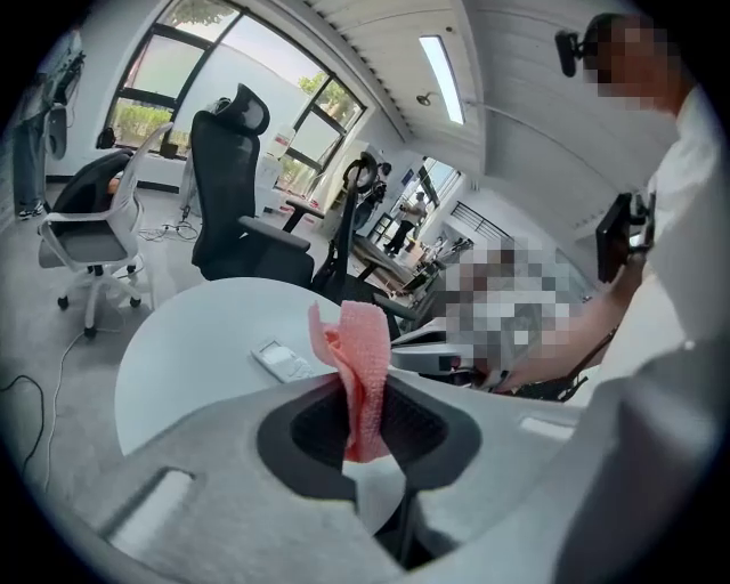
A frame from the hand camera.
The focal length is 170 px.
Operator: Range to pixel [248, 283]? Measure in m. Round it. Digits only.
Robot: 0.33
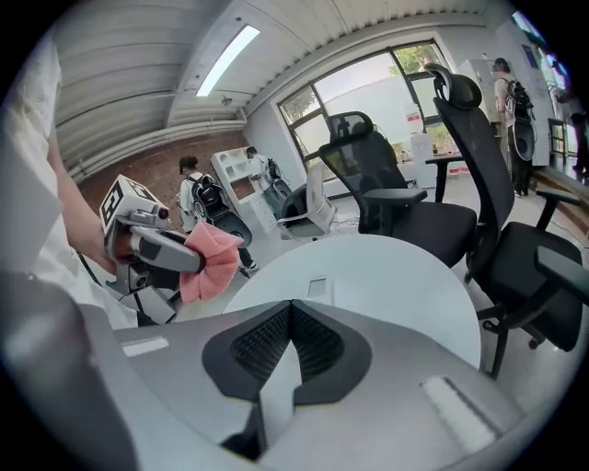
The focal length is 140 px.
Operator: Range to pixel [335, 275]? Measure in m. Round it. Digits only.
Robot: 0.29
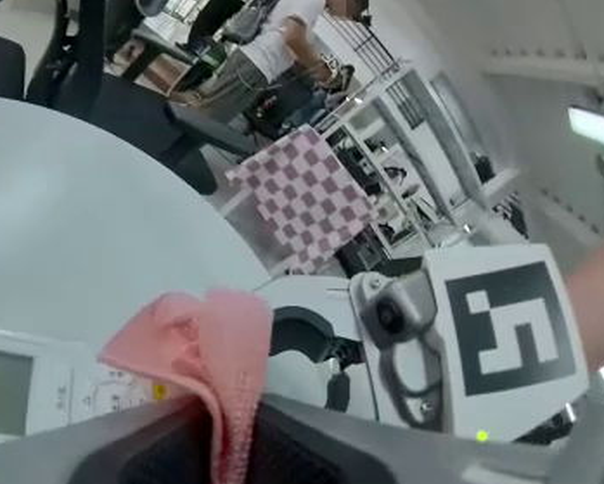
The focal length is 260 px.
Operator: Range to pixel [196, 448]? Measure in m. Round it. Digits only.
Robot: 0.07
